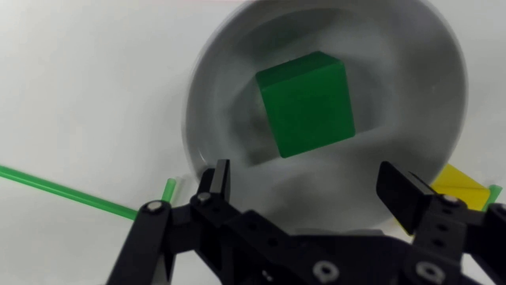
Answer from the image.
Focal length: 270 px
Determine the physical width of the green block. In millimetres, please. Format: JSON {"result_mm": 52}
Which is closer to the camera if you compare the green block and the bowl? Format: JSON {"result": "green block"}
